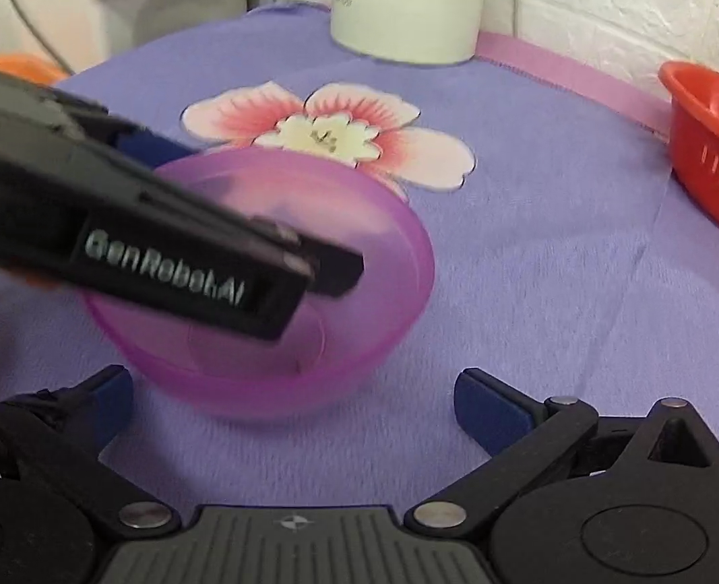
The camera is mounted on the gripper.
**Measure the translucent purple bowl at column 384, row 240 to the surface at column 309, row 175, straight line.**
Just about 0.037 metres.

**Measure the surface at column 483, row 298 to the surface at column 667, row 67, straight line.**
Just about 0.243 metres.

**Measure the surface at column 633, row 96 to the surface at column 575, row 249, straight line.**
Just about 0.248 metres.

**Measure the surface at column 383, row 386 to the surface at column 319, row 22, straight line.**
Just about 0.385 metres.

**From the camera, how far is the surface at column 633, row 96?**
It's about 0.369 metres away.

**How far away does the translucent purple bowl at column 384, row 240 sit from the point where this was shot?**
The translucent purple bowl at column 384, row 240 sits about 0.161 metres away.

